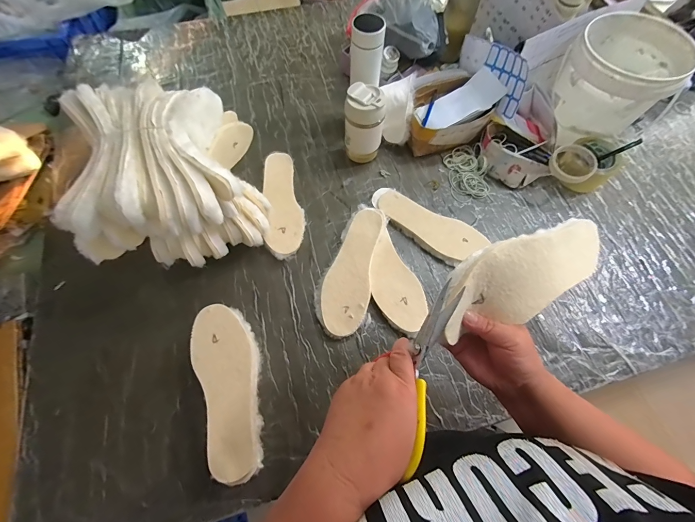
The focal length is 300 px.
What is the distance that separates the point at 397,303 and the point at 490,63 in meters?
0.577

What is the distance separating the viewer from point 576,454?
0.800 ft

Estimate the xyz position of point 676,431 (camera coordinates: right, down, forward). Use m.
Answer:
(1.276, 0.663, 1.170)

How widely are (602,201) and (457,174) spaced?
32.0 centimetres

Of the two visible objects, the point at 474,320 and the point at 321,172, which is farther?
the point at 321,172

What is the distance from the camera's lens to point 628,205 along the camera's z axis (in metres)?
0.669

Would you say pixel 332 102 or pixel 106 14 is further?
pixel 106 14

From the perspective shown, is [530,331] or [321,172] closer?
[530,331]

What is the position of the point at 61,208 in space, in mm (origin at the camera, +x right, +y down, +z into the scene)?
(-376, -69, 396)

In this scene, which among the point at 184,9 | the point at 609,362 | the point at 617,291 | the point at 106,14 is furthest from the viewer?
the point at 184,9

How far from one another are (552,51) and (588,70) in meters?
0.106

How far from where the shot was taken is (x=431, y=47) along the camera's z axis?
2.211 feet

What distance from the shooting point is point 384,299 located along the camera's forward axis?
1.839ft

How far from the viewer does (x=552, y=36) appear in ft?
1.987

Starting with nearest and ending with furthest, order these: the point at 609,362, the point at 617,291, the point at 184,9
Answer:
the point at 609,362, the point at 617,291, the point at 184,9

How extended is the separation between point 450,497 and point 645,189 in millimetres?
835

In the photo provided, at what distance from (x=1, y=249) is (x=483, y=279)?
0.920 m

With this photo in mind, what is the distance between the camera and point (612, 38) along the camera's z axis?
0.644 m

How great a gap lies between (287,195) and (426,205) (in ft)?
1.005

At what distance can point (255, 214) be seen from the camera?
1.832 ft

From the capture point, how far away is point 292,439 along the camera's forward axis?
48.4 cm

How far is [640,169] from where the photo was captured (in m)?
0.706

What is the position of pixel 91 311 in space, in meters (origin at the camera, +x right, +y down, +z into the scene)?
(-0.461, 0.091, 0.543)
